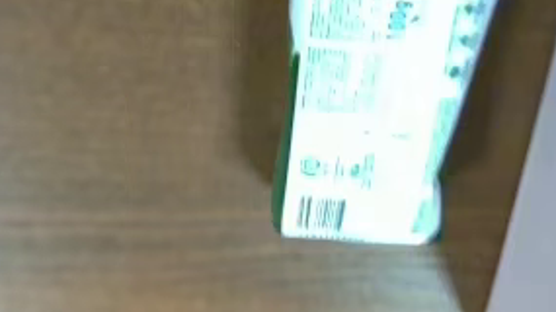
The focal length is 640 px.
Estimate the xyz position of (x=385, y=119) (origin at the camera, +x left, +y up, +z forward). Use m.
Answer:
(-0.031, 0.010, 0.186)

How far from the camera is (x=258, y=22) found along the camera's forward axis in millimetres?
200

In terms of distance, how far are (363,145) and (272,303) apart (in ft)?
0.308

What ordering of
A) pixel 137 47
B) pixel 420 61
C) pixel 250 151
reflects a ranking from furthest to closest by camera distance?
pixel 250 151, pixel 137 47, pixel 420 61

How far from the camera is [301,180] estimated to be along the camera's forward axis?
196 mm

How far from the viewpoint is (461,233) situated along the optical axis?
0.245m

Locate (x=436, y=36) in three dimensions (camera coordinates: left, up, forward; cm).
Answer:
(-4.3, 3.3, 17.6)

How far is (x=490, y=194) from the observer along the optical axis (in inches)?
9.38

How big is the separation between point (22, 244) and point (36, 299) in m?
0.026

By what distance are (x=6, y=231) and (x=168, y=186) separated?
2.47 inches

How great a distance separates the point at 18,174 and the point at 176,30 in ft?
0.251

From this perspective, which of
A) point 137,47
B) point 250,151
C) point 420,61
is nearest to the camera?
point 420,61

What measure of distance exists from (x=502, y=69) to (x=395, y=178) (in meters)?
0.056

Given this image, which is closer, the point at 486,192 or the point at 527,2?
the point at 527,2

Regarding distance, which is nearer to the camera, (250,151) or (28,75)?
(28,75)

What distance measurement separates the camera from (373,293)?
255 mm

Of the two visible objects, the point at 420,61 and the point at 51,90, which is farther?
the point at 51,90

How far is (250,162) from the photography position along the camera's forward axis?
223 mm

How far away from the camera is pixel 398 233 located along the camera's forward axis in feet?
0.674

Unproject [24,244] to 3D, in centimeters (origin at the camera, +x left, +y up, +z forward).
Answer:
(9.4, -3.3, 23.0)

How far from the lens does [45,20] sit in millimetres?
193

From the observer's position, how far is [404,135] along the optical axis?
188 millimetres
